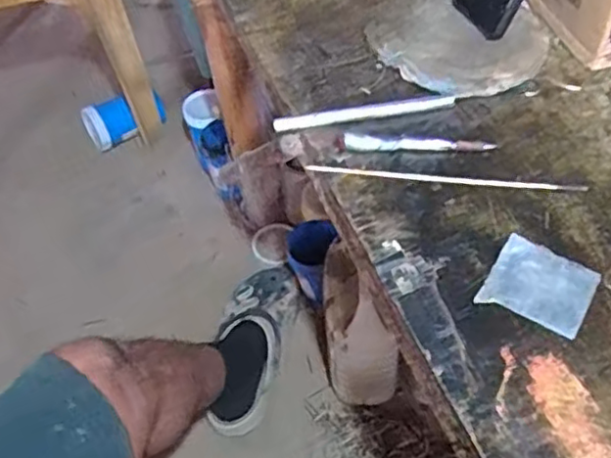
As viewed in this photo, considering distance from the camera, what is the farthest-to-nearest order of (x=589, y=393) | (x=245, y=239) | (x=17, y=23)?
(x=17, y=23), (x=245, y=239), (x=589, y=393)

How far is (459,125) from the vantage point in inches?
22.27

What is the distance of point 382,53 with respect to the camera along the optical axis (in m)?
0.616

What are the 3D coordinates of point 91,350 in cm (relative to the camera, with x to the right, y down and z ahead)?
(-17.5, 10.0, 54.2)

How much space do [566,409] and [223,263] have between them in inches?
32.43

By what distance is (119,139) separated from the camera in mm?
1293

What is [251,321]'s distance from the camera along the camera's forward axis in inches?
37.96

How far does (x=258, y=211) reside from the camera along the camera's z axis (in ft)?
3.759

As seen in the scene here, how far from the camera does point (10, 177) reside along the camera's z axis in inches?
53.61

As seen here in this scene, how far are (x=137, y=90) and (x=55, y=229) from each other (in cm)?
33.0

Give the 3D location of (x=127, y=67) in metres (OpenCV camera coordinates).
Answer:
(-0.317, -0.290, 1.178)

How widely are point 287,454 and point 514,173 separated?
22.45 inches

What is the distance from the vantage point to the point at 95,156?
4.378ft

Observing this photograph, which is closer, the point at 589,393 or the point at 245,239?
the point at 589,393

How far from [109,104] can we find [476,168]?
0.922 metres

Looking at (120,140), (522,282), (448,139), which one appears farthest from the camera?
(120,140)

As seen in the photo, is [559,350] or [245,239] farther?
[245,239]

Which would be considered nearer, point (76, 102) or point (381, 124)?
point (381, 124)

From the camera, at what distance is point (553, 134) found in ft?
1.821

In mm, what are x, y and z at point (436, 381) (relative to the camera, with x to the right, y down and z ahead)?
(87, 101, 430)

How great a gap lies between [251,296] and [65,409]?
1.777ft

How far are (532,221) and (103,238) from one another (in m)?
0.958

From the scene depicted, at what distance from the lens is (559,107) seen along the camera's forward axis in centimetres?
57.6
